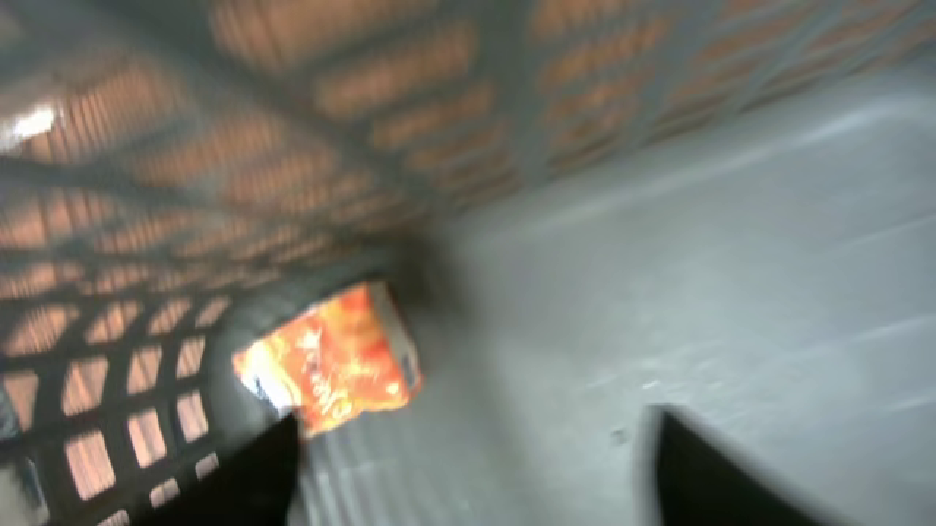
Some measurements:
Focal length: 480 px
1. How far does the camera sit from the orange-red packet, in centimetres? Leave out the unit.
19.6
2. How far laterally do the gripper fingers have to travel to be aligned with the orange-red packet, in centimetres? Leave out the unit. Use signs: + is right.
-5.7
